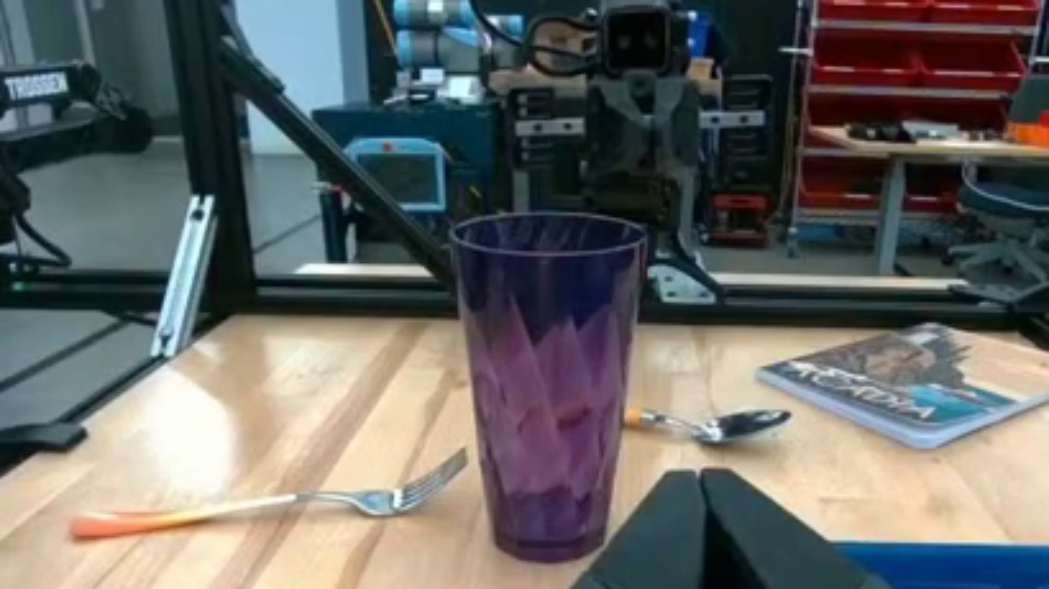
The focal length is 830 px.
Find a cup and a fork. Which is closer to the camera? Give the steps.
Cup: at (548, 265), depth ≈ 33.9 cm
Fork: at (106, 523), depth ≈ 41.7 cm
Compare the depths: 33.9 < 41.7
Closer to the camera: cup
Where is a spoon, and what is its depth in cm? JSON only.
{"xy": [730, 428], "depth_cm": 52.3}
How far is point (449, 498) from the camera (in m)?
0.454
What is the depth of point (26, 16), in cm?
456.3
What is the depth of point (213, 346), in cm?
66.5
